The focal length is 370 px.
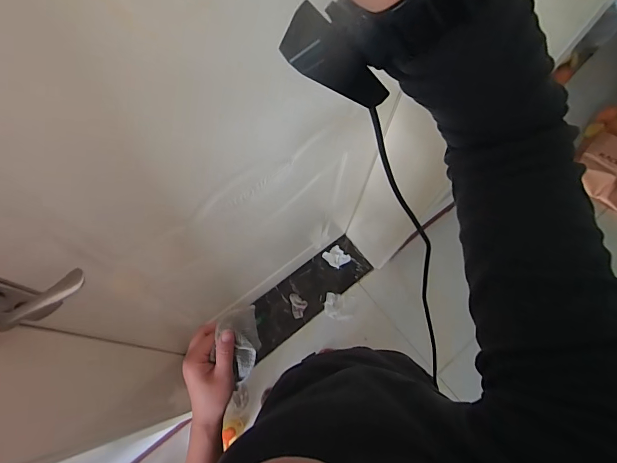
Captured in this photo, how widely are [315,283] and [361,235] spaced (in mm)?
275

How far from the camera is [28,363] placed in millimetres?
581

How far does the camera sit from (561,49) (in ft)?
1.684

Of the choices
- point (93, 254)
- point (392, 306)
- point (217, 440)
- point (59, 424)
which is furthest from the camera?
point (392, 306)

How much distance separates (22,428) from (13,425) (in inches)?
0.57

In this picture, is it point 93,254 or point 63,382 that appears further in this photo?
point 63,382

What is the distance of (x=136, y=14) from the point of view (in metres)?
0.324

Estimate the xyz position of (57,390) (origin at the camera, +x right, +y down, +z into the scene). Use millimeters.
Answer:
(-418, 265, 622)

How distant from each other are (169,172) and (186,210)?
0.079 meters

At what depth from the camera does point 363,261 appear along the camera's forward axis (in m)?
1.606

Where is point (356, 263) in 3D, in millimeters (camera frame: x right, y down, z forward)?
(208, 138, 1604)

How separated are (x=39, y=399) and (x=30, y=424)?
36 mm

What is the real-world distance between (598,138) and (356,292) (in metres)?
1.437

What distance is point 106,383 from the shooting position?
0.696 metres

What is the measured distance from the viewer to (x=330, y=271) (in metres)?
1.591

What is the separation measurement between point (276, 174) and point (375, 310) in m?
0.988

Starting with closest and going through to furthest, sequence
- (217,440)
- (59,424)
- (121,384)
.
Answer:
(217,440), (59,424), (121,384)

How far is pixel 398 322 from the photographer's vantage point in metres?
1.508

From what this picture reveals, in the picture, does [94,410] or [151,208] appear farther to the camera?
[94,410]

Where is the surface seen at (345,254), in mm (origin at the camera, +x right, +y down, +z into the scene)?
(158, 97, 1603)

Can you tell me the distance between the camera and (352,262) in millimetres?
1601

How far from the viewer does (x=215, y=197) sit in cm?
65.9

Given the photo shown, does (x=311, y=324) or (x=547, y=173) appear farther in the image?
(x=311, y=324)
